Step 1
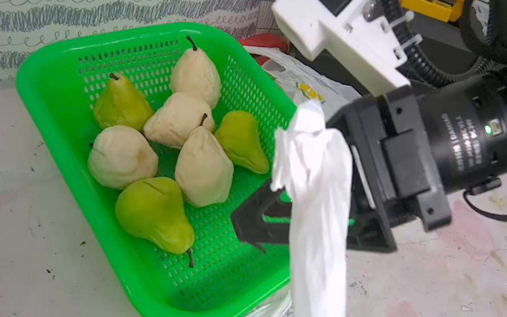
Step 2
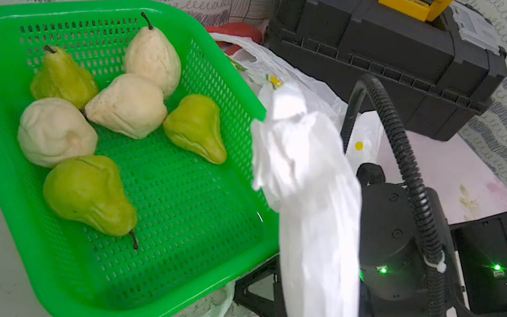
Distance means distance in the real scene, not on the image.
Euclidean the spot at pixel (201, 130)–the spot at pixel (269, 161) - 15.2 in
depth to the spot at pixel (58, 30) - 18.8 in
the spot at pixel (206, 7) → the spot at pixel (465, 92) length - 18.9 in
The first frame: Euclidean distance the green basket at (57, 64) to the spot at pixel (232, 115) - 8.0 in
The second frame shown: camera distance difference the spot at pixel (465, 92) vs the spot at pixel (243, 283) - 8.5 in
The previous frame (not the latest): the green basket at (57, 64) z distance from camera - 18.6 in
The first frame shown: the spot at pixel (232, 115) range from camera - 19.4 in
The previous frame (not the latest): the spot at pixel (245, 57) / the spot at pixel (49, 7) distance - 10.2 in
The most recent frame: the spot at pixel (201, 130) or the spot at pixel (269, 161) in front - the spot at pixel (269, 161)
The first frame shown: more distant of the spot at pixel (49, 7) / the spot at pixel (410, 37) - the spot at pixel (49, 7)
